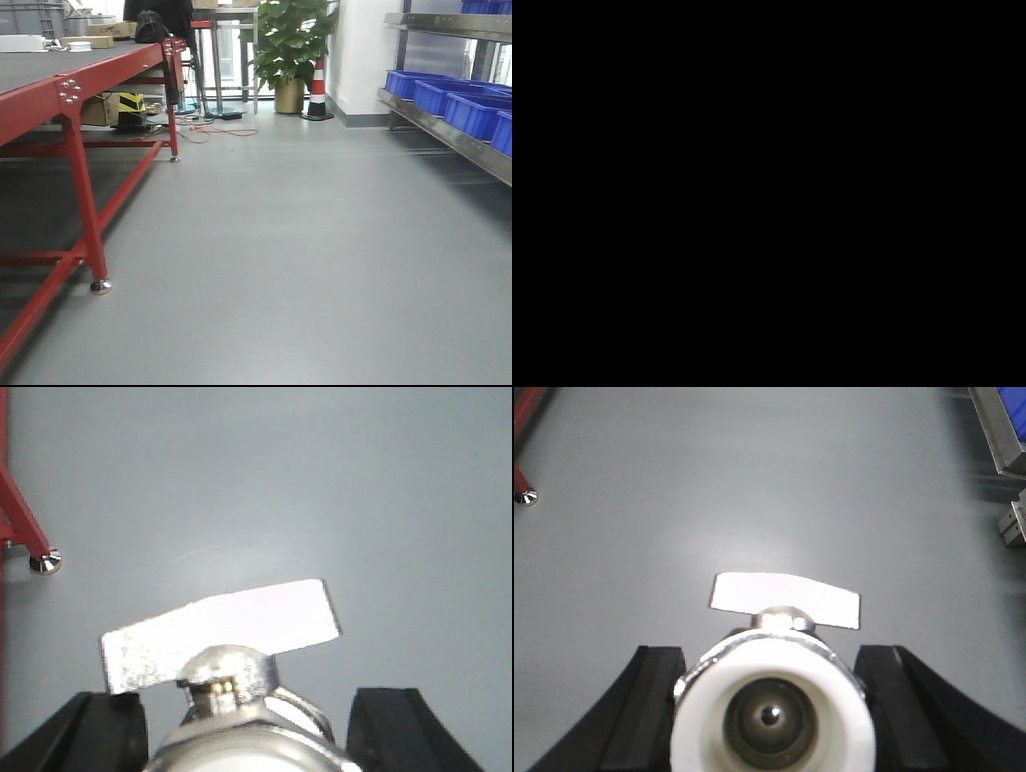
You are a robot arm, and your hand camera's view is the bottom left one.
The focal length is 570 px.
Operator: what is distance of the valve seen at (242, 756) to the camera
Options: 0.12 meters | 0.39 meters | 0.22 meters | 0.72 meters
Robot: 0.12 meters
Operator: what is distance of the surface at (151, 541) to the camera
Options: 0.61 meters | 0.92 meters | 1.39 meters
Robot: 1.39 meters
Operator: what is distance of the surface at (507, 546) to the camera
Options: 1.40 meters | 3.07 meters
Robot: 1.40 meters
Operator: what is distance of the surface at (125, 611) to the camera
Options: 1.83 meters | 1.28 meters | 0.90 meters | 0.63 meters
Robot: 1.28 meters
Operator: what is distance of the surface at (211, 540) to the camera
Options: 0.66 meters | 0.14 meters | 1.40 meters | 0.31 meters
Robot: 1.40 meters
Operator: what is distance of the surface at (362, 449) to the camera
Options: 5.30 meters | 1.55 meters | 2.87 meters
Robot: 1.55 meters
